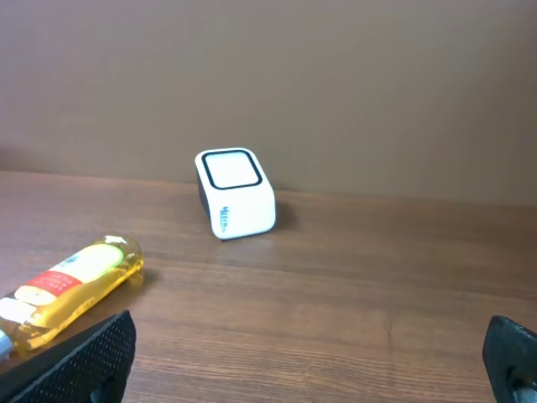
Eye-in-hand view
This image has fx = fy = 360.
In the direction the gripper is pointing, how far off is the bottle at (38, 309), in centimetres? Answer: 16.2
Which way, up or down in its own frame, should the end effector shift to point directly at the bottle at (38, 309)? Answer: down
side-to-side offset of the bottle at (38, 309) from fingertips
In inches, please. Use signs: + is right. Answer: -9.0
